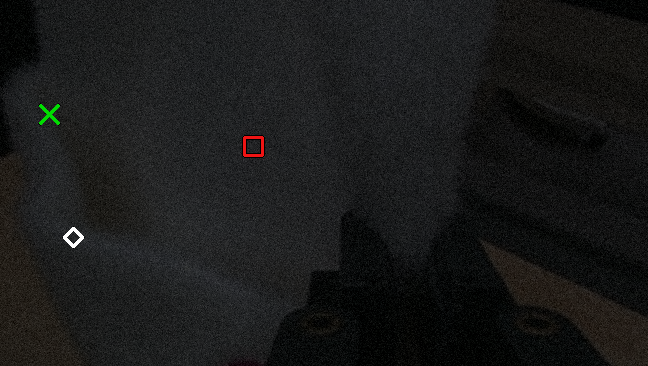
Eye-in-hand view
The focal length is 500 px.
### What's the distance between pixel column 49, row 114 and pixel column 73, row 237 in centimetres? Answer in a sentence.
I get 5.3 cm.

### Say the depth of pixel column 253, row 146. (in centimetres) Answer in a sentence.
I'd estimate 14.7 cm.

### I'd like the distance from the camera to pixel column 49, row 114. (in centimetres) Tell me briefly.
Maybe 17.5 cm.

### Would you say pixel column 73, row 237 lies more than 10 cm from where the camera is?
Yes

